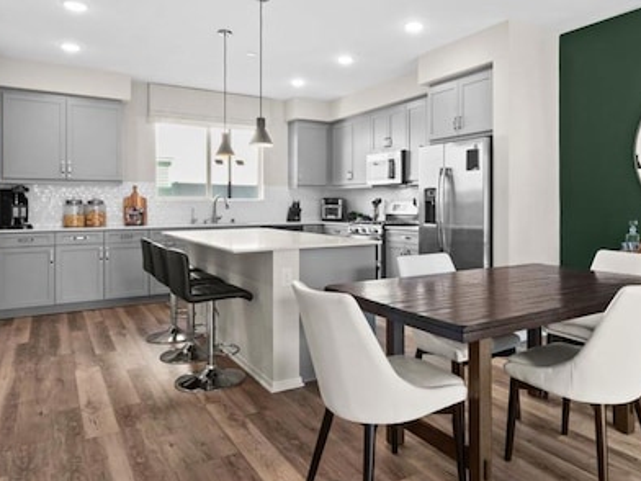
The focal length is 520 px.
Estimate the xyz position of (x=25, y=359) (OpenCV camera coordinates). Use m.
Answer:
(-2.17, 0.87, 4.19)

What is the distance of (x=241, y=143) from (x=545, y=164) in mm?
4284

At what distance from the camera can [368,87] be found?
21.3 ft

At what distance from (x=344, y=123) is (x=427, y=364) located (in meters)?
5.39

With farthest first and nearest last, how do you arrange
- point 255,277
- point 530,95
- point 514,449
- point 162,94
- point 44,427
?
point 162,94
point 530,95
point 255,277
point 44,427
point 514,449

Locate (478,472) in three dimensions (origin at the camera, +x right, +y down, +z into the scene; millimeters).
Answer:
(606, 878, 1962)

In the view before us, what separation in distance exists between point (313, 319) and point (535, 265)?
190 cm

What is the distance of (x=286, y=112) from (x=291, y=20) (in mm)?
3194

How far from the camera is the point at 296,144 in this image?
7.31 metres

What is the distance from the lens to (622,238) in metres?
3.96

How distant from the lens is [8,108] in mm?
5638

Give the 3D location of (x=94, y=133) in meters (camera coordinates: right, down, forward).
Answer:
(-2.49, -1.20, 6.04)

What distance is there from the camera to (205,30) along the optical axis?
4.56 metres

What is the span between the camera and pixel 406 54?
507 cm

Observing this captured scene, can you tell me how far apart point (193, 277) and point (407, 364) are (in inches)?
84.3

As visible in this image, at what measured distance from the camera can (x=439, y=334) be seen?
5.88 feet

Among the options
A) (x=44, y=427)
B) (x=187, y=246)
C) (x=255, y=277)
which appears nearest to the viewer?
(x=44, y=427)

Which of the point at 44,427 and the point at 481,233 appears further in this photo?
the point at 481,233

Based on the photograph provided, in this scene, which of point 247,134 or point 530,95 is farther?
point 247,134

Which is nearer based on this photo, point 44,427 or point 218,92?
point 44,427

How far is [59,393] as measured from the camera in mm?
3439

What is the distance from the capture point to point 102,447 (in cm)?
268

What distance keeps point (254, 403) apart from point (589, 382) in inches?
75.4
